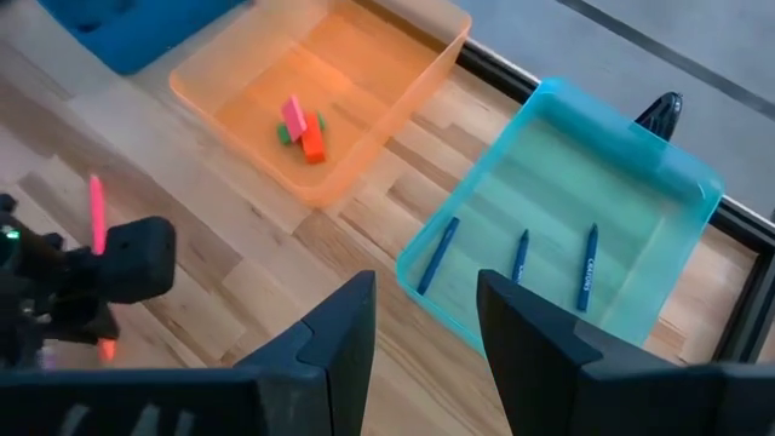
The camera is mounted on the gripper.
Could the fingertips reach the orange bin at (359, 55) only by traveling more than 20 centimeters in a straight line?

Yes

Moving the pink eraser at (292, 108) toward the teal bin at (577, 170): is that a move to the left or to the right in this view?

Right

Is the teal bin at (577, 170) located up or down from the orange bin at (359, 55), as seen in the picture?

Down

